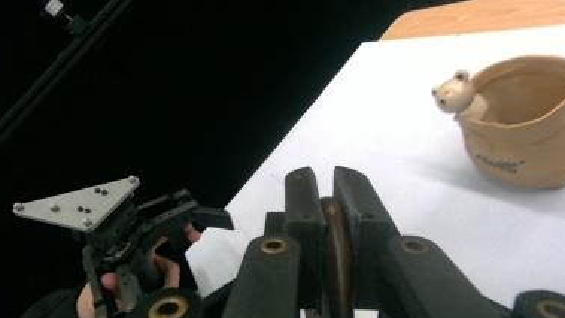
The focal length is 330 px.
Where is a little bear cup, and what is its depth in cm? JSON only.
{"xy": [529, 138], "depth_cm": 21.3}
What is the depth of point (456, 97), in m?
0.233
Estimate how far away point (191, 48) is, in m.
1.067
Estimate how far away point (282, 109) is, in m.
1.288
